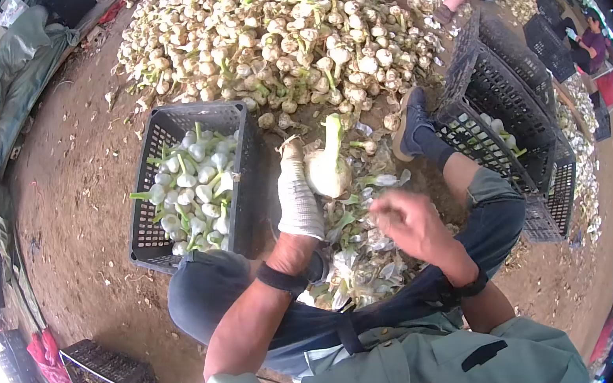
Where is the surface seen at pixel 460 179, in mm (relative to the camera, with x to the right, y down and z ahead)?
(405, -29, 538)

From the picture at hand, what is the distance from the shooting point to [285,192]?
29.1cm

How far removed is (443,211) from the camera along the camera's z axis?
776 millimetres

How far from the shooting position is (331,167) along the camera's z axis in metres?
0.291

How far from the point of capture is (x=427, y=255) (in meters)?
0.282

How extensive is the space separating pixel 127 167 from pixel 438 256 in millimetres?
1028

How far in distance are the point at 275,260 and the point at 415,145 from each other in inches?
23.02

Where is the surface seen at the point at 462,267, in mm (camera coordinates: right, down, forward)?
(218, 105, 271)

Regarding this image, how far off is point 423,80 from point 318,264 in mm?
806

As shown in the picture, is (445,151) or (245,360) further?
(445,151)

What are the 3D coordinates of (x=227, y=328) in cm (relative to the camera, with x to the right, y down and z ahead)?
(-9.9, 17.9, 26.5)

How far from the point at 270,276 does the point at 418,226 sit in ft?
0.660

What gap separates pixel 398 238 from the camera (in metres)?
0.301

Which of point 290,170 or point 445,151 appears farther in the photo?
point 445,151

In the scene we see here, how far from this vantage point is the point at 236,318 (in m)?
0.271

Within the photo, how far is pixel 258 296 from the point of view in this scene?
0.281 meters

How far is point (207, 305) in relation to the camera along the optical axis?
0.921 feet

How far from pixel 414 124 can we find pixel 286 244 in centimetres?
61.0

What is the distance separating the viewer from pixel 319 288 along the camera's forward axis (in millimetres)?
687

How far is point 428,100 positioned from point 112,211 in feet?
4.372
